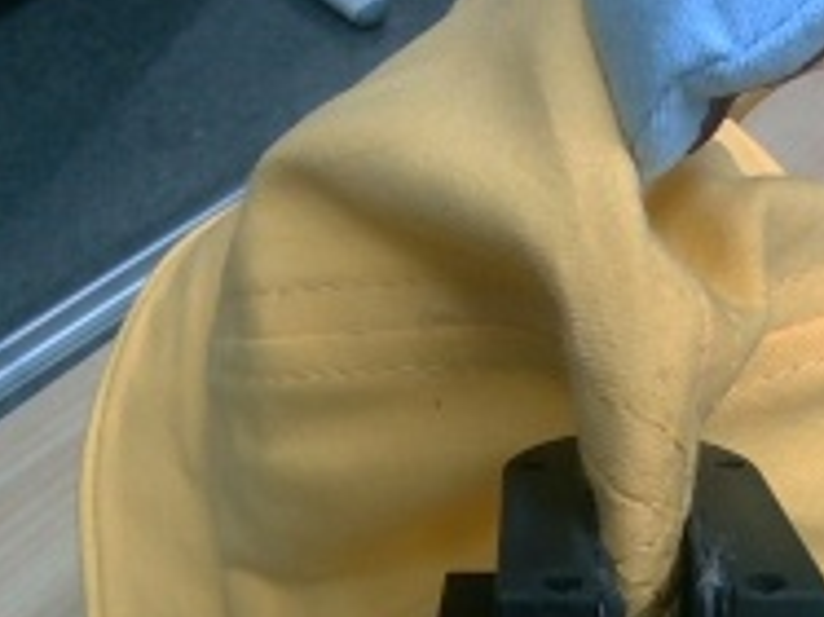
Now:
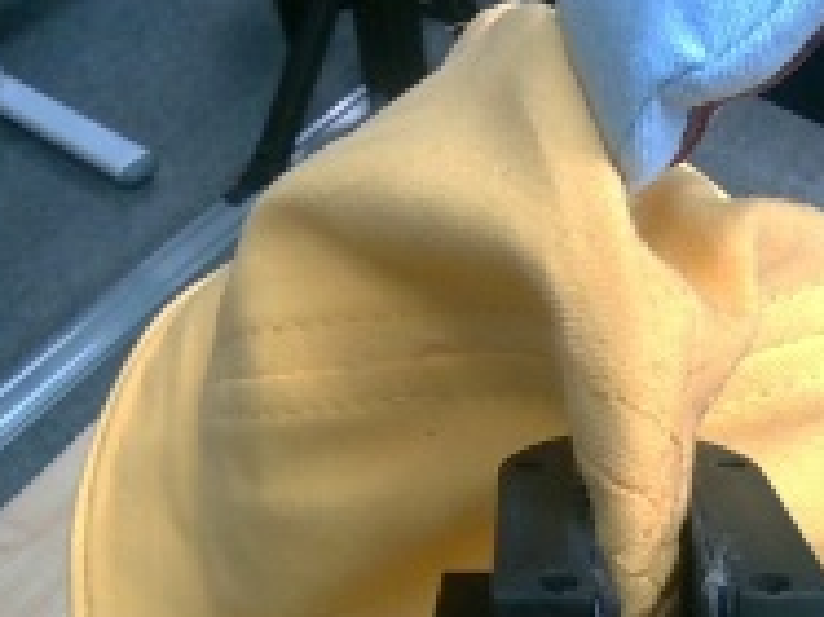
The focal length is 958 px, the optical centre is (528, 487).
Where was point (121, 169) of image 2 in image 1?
[355, 11]
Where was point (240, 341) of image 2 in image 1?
moved
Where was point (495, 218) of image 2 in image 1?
moved
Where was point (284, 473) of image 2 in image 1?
moved
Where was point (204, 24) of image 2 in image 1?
out of view
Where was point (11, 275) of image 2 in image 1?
[242, 98]
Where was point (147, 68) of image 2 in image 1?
out of view
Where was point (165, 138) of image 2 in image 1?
out of view
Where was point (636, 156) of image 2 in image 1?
moved
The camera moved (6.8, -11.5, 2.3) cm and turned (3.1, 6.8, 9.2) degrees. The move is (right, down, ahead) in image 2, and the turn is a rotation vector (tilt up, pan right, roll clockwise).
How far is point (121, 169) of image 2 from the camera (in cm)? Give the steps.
Same point in image 1: (355, 11)
Lens distortion: small
Corrected for the turn = (355, 11) rotated by (-3.1, -6.8, -9.2) degrees = (169, 102)
Disparity in y = 102 - 169 = -67 px
Pixels from centre = 102 - 487 = -385 px
Depth = (focal length * move down - pixels from centre * move ahead) / disparity = (958 * (-11.5) - (-385) * 2.3) / (-67) = (-11017 - (-885.5)) / (-67) = -10131.5 / (-67) = 151.2 cm
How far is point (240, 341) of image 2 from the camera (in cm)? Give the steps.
Same point in image 1: it moved, so can't triangulate
Depth by eye ≈ 13.5 cm
